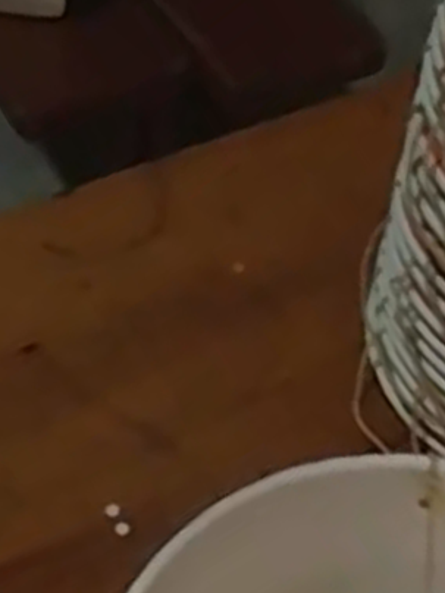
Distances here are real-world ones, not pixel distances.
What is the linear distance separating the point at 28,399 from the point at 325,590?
186 millimetres

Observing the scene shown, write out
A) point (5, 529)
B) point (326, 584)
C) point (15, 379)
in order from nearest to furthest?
point (326, 584) → point (5, 529) → point (15, 379)

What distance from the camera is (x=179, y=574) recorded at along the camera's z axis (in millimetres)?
311

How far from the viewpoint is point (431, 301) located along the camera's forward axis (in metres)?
0.435

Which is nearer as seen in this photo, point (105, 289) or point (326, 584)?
point (326, 584)

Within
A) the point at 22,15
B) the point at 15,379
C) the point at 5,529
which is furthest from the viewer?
the point at 22,15

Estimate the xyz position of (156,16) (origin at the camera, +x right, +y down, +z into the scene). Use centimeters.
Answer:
(-5.8, -24.6, 99.8)

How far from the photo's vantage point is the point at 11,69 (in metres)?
1.032

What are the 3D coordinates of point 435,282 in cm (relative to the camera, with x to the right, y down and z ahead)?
(7.8, -0.5, 42.8)

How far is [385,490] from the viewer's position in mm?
318

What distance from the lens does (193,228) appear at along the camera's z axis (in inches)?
21.76

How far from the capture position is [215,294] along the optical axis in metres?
0.524

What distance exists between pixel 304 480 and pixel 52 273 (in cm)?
23.7

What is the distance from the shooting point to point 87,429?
470mm

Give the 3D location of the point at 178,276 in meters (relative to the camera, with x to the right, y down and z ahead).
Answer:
(-0.020, -0.009, 0.530)

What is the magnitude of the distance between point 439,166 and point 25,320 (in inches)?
7.80

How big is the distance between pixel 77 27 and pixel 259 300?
0.571 metres

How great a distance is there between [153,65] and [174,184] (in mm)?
473

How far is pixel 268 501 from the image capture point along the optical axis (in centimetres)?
30.6

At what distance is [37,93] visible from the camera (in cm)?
101.1

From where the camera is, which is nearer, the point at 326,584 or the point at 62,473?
the point at 326,584

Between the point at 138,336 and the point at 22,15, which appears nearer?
the point at 138,336

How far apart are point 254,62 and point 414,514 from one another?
104.1 cm
